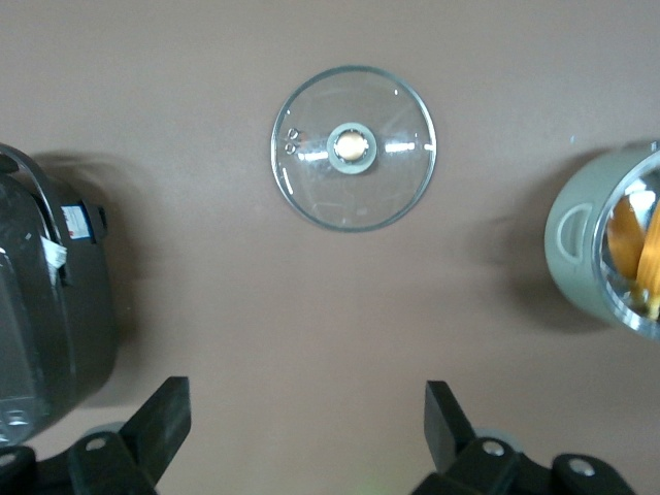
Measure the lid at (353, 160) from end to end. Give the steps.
Physical size ≈ 24.1 cm
Endpoints: (353, 65), (353, 231)
Size in the image = 231 − 65 = 166 px
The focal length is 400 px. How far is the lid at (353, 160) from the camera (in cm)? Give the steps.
Distance from the camera = focal length × physical size ÷ size in the image = 400 × 24.1 ÷ 166 = 58.1 cm
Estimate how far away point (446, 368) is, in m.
0.628
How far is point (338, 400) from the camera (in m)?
0.643
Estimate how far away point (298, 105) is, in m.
0.585
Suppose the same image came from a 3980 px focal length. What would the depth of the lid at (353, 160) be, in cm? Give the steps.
Distance from the camera = focal length × physical size ÷ size in the image = 3980 × 24.1 ÷ 166 = 577.8 cm
